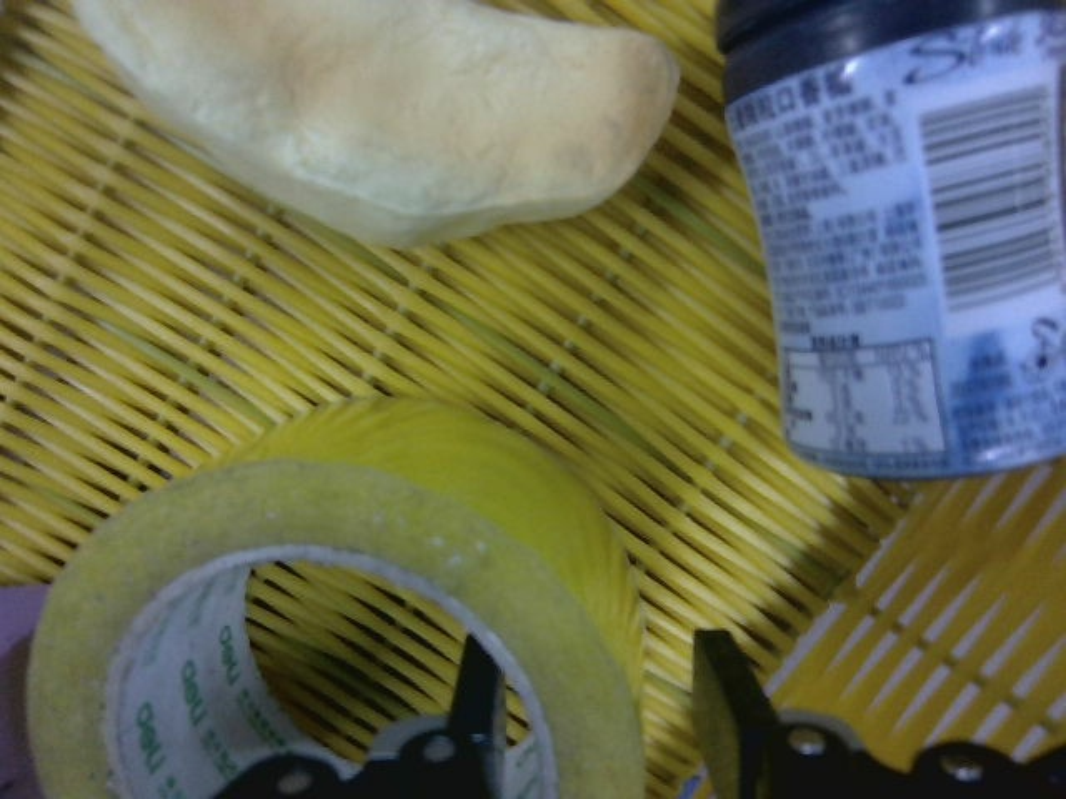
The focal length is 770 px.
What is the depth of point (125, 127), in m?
0.162
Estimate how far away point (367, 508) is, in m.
0.121
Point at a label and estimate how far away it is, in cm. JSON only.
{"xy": [901, 162], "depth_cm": 10.4}
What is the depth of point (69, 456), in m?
0.179
